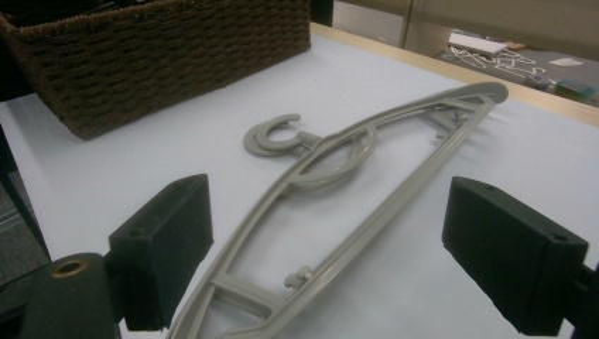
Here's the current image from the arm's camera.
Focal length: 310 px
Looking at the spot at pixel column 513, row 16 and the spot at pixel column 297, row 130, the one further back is the spot at pixel column 513, row 16.
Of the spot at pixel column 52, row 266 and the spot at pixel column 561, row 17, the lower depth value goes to the spot at pixel column 52, row 266.
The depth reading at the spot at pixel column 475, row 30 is 149.1 cm.
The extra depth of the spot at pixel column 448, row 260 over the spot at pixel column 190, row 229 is 15.0 cm.
